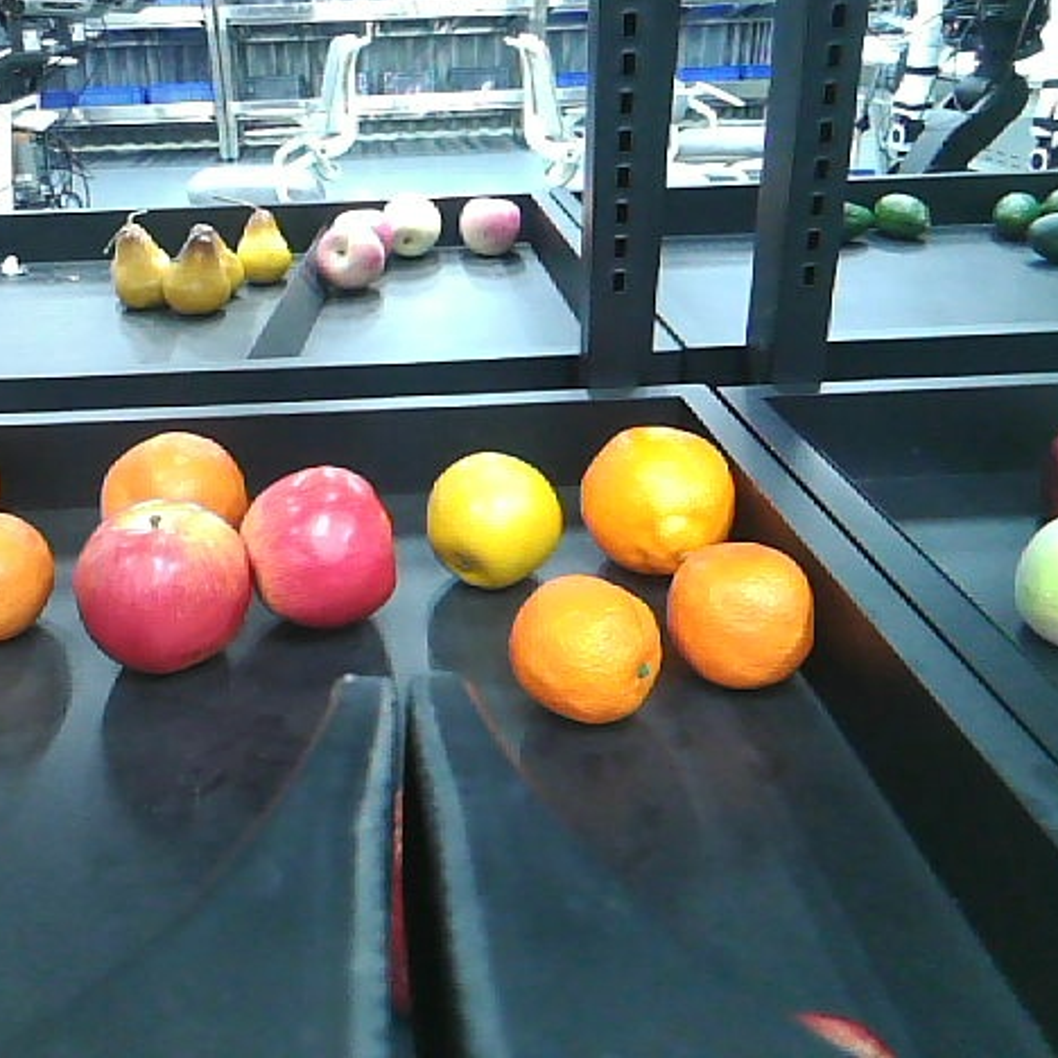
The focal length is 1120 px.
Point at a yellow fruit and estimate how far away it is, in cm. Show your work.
Pixel: (496, 516)
Edges: (444, 470), (539, 565)
Apparent span = √((539 - 444)² + (565 - 470)²) = 134 px
Actual span ≈ 8.2 cm
Depth = focal length · actual span / apparent span = 1120 · 8.2 / 134 = 68.5 cm
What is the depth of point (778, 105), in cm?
78.1
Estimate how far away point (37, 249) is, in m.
1.503
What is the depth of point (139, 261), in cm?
128.0
